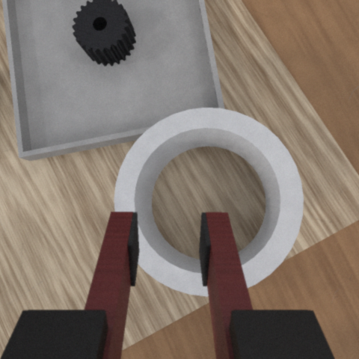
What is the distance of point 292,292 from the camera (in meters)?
0.206

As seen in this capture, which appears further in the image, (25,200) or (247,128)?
(25,200)

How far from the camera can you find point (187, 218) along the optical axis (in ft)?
0.712

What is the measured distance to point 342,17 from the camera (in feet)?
0.725

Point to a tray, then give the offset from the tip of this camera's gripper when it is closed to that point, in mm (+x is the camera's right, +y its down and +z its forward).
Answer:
(102, 94), offset (-52, -80, 116)

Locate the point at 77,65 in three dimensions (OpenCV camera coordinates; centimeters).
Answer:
(-7.4, -8.3, 23.4)

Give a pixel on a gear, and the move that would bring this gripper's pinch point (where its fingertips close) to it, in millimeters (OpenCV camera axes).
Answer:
(108, 39), offset (-42, -110, 96)

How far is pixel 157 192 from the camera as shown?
221 millimetres

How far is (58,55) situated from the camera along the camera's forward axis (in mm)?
236

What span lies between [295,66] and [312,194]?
0.286 feet

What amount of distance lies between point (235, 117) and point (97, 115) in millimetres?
105

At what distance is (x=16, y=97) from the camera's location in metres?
0.225

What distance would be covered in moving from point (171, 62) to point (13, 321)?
21.1 cm

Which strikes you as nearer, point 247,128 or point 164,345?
point 247,128

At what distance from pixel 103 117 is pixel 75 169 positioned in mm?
42

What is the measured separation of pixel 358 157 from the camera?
0.211 metres

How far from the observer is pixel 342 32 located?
220mm

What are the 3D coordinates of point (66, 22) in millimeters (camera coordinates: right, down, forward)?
(-84, -117, 239)

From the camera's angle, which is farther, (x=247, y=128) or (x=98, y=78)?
(x=98, y=78)
